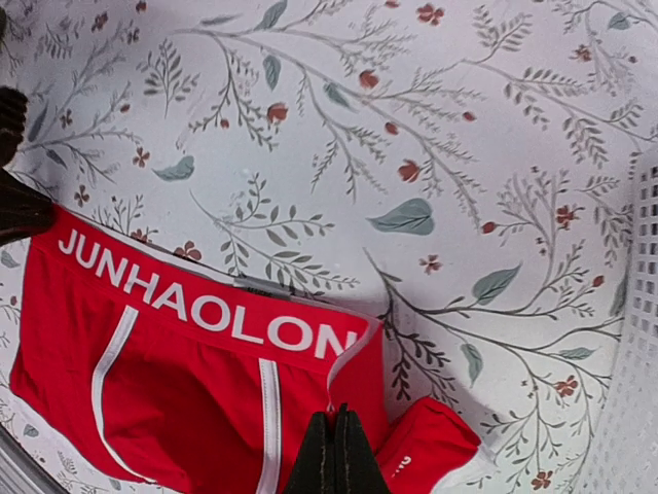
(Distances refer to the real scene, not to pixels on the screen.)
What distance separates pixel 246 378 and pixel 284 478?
6.4 cm

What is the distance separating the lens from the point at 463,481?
17.6 cm

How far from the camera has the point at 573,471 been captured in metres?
0.174

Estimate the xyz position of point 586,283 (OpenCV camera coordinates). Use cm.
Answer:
(15.3, 2.3, 17.1)

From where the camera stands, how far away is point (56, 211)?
19.2cm

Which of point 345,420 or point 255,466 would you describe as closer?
point 345,420

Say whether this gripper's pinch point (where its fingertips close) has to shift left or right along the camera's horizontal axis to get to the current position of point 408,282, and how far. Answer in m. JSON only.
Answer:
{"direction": "right", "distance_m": 0.039}

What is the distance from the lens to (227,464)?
15.9cm

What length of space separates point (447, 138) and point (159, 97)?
0.171m

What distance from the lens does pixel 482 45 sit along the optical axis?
0.171 meters

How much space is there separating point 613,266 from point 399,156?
152 mm

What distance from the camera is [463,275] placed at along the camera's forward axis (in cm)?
17.7

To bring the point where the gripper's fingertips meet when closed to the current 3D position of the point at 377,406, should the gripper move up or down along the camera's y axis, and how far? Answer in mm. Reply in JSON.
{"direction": "down", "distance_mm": 31}

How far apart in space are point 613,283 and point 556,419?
94 mm

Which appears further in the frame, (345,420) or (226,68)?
(226,68)

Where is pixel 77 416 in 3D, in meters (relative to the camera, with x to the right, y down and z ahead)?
(-0.181, 0.123, 0.185)

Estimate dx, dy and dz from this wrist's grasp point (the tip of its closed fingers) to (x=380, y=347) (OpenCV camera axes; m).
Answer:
(0.024, 0.000, 0.081)

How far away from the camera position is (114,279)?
186 millimetres

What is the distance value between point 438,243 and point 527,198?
0.059 m

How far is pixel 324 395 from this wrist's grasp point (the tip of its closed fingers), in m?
0.089

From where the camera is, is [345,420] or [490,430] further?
[490,430]

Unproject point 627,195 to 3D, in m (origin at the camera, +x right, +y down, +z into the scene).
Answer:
(0.189, -0.032, 0.166)

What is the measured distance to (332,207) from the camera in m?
0.180

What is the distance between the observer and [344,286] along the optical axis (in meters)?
0.181

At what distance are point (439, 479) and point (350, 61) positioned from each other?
0.795 feet
